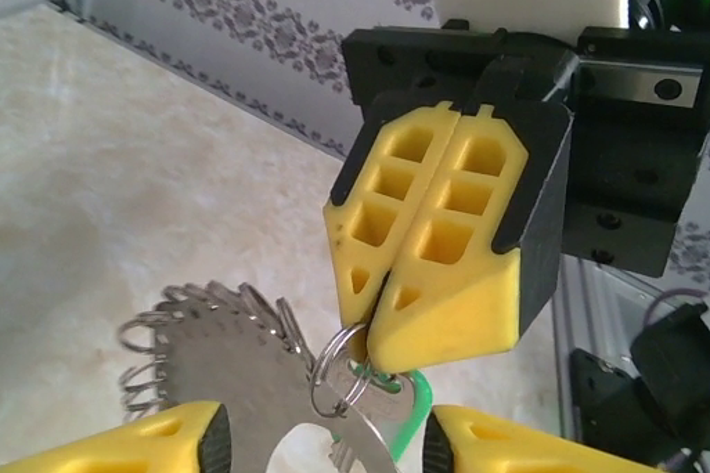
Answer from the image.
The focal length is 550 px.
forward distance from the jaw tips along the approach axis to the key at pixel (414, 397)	0.039 meters.
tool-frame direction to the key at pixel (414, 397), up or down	Down.
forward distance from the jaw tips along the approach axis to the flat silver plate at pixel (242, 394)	0.040 meters.
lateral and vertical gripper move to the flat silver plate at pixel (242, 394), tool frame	Left 0.022 meters; down 0.029 meters.
